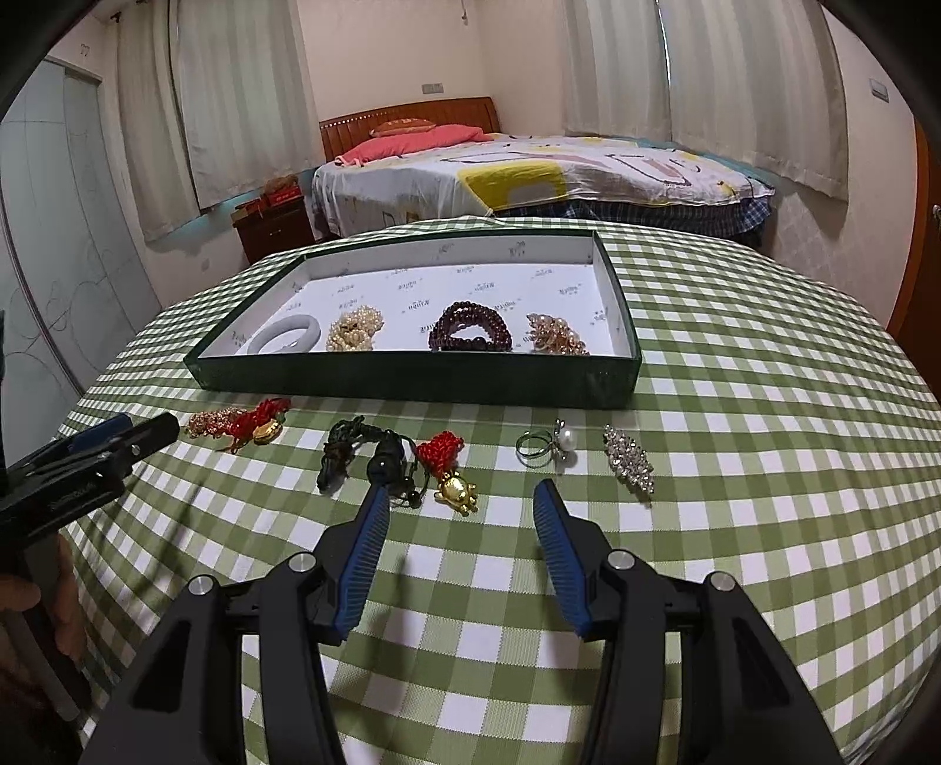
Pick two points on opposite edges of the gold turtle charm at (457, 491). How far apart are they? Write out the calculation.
Real size ≈ 1.9 cm
Opposite edges: (439, 481), (476, 502)
Apparent size = √((476 - 439)² + (502 - 481)²) = 43 px
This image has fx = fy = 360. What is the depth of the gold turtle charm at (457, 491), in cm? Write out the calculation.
Distance from the camera = focal length × real size / apparent size = 360 × 1.9 / 43 = 15.9 cm
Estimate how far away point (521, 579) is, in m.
0.127
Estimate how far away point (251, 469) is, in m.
0.188
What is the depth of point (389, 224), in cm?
90.2
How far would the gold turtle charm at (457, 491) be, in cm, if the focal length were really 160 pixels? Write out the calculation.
Distance from the camera = focal length × real size / apparent size = 160 × 1.9 / 43 = 7.1 cm
